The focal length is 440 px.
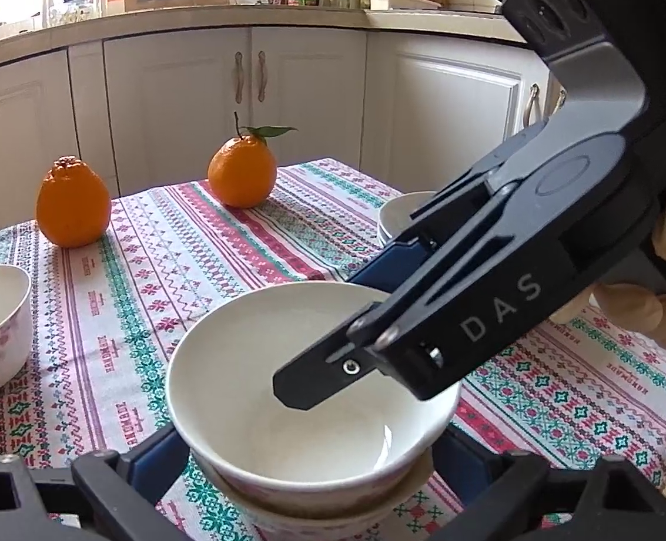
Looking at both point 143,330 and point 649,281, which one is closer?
point 649,281

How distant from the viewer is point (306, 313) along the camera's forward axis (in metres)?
0.190

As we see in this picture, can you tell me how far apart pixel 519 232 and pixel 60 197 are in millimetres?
408

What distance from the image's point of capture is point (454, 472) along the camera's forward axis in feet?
0.370

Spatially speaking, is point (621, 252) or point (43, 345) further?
point (43, 345)

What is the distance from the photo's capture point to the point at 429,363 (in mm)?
99

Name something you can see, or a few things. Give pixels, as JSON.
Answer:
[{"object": "plain white bowl", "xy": [316, 417]}]

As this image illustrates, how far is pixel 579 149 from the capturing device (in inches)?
4.16

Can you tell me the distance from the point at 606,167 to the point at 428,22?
1053 millimetres

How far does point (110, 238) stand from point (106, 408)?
0.805 ft

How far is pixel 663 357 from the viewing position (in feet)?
0.958

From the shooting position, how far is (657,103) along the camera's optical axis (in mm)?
86

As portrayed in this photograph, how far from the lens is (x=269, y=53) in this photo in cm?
107.9

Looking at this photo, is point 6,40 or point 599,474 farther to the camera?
point 6,40

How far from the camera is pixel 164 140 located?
1.040m

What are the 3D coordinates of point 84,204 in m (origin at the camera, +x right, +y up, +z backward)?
(-0.240, 0.071, -0.377)

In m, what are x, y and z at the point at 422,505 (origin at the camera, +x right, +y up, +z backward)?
(0.044, -0.110, -0.184)

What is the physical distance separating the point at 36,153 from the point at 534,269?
43.91 inches
